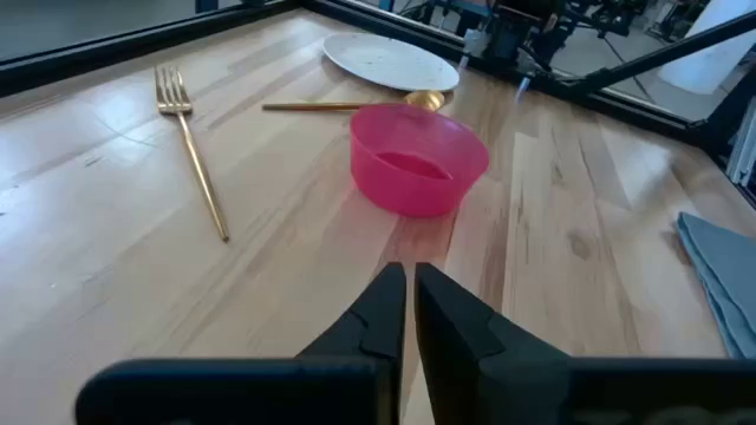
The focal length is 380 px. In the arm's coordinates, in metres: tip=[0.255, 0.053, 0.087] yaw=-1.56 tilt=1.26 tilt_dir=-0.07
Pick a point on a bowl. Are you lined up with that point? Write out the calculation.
Bowl: at (416, 159)
Where the gripper would land if it went straight down: below the image
Error right in the image ≈ 0.049 m
Error up in the image ≈ 0.255 m
Image right, in the arm's axes = (cos(yaw), sin(yaw)) = (cos(-1.56), sin(-1.56)) = (0.011, -1.000)
Image up, in the arm's axes = (-sin(yaw), cos(yaw)) = (1.000, 0.011)
Move = error right * image right + error up * image up = 0.049 * (0.011, -1.000) + 0.255 * (1.000, 0.011) = (0.256, -0.046) m
Target = tip + move = (0.255, 0.053) + (0.256, -0.046) = (0.511, 0.007) m
Length of the move = sqrt(0.256^2 + (-0.046)^2) = 0.260 m
Lined up (within 0.02 m)? 0.260 >= 0.02, so no
